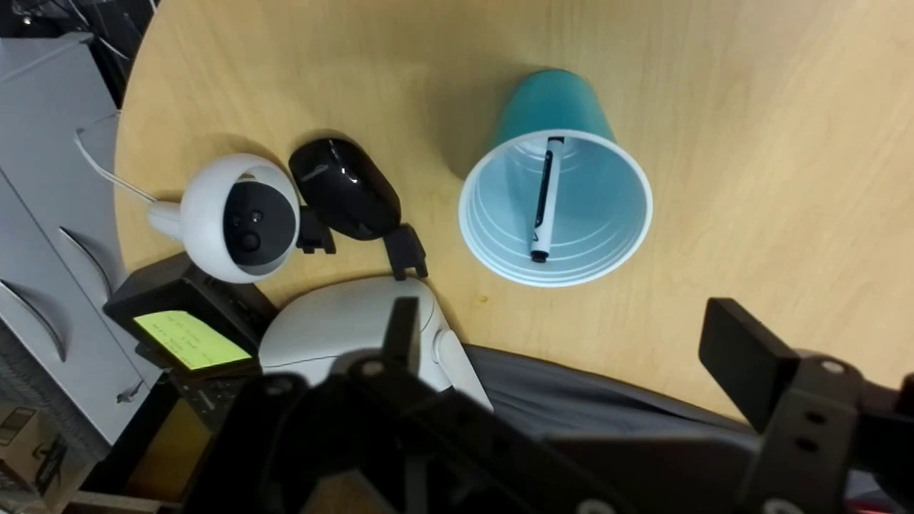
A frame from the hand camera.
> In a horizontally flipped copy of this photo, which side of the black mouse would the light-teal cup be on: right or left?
Left
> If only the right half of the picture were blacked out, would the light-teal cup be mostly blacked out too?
Yes
